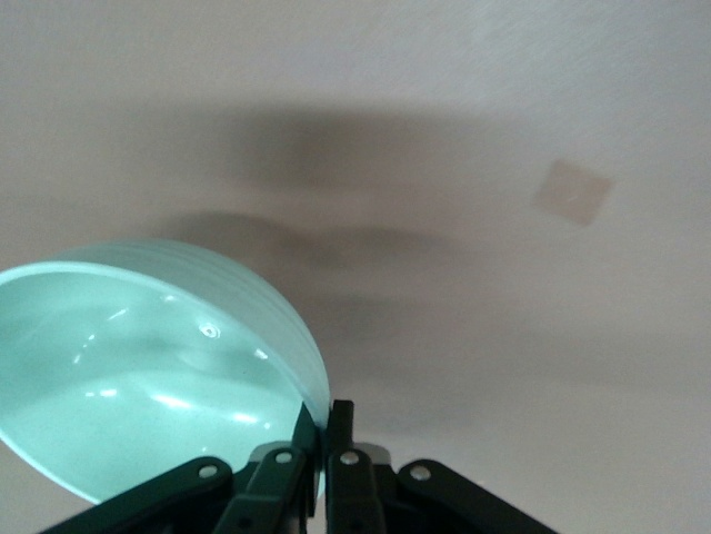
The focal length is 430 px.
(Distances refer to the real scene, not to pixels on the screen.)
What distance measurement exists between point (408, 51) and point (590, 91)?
0.079m

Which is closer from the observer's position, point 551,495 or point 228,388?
point 228,388

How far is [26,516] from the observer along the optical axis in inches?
13.61

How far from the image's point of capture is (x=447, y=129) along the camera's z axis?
19.3cm

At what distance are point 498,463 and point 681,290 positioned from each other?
14.4 centimetres

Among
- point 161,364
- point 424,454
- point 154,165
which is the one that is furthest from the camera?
point 424,454

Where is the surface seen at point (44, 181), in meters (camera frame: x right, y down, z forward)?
(-0.165, -0.046, 0.224)

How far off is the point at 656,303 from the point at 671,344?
0.027 metres

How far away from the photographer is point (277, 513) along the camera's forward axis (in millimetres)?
90

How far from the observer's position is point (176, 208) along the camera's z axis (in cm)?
22.2

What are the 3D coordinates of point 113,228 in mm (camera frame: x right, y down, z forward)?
(-132, -22, 230)

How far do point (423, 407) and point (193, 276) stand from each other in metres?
0.175

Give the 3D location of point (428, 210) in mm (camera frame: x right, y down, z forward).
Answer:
(34, -28, 208)

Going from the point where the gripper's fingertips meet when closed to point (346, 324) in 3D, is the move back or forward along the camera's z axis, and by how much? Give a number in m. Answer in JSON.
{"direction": "forward", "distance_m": 0.075}

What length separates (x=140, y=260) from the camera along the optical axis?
125 mm

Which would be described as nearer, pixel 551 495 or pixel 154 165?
pixel 154 165

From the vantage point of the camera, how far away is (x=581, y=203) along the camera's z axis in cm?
19.9

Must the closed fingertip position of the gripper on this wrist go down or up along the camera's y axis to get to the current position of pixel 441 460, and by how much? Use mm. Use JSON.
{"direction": "down", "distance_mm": 62}

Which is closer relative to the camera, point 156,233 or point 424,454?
point 156,233

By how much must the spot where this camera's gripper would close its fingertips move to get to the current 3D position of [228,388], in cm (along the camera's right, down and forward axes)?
(-5.0, -0.4, 3.5)

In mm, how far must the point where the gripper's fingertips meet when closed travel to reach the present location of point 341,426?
28

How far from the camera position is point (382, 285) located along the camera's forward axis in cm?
22.7

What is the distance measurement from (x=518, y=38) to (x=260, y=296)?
5.78 inches

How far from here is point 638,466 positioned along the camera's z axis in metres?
0.257

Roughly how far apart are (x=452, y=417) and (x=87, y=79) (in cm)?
26.2

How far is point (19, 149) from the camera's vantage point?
0.218 meters

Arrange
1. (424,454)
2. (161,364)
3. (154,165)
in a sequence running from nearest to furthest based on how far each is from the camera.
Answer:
(161,364), (154,165), (424,454)
